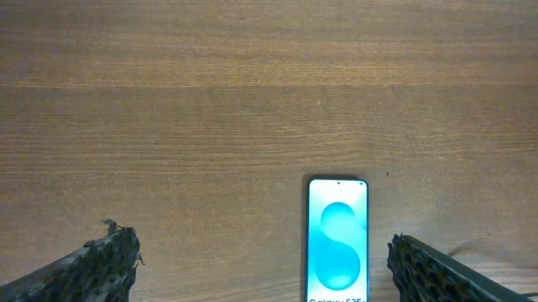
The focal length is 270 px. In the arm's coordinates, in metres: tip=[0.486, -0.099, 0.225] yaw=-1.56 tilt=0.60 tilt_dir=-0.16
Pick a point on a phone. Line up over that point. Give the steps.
Phone: at (337, 195)
Spot straight below the gripper: (245, 206)
Error right in the picture ~ 0.111 m
Error up in the picture ~ 0.013 m
Picture right, in the arm's axes = (cos(yaw), sin(yaw)) = (cos(-1.56), sin(-1.56)) = (0.011, -1.000)
Picture up, in the arm's axes = (-sin(yaw), cos(yaw)) = (1.000, 0.011)
Move = error right * picture right + error up * picture up = 0.111 * (0.011, -1.000) + 0.013 * (1.000, 0.011) = (0.014, -0.111) m
Target = tip + move = (0.486, -0.099) + (0.014, -0.111) = (0.500, -0.210) m
Length of the move = sqrt(0.014**2 + (-0.111)**2) = 0.112 m
Lined up before moving (within 0.02 m)? 0.112 >= 0.02, so no
